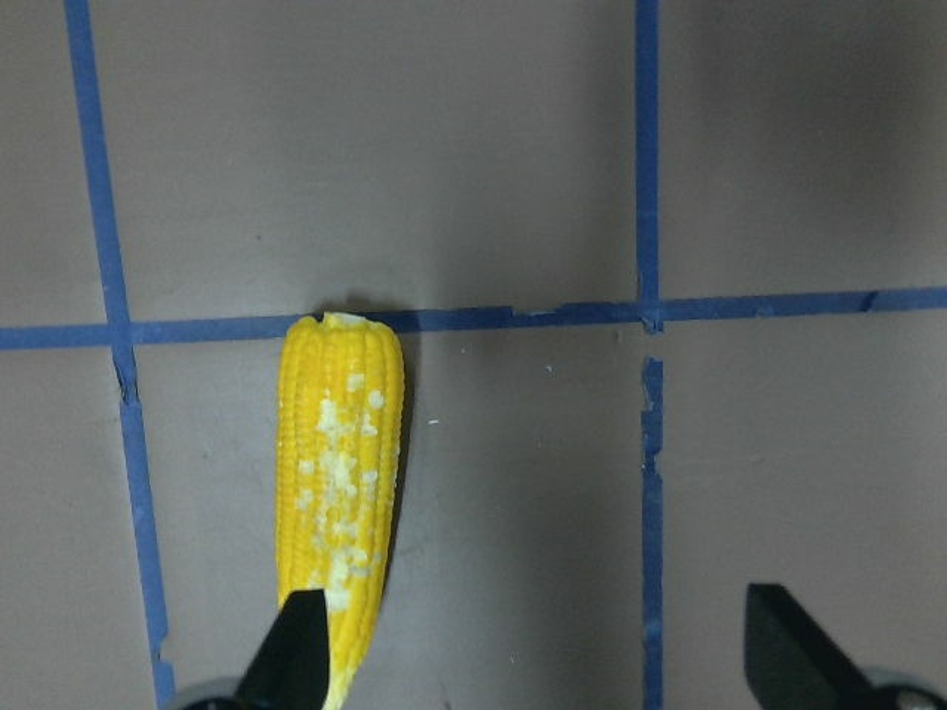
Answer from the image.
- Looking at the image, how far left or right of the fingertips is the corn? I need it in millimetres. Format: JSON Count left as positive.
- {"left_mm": 66}
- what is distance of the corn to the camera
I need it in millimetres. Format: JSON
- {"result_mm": 270}
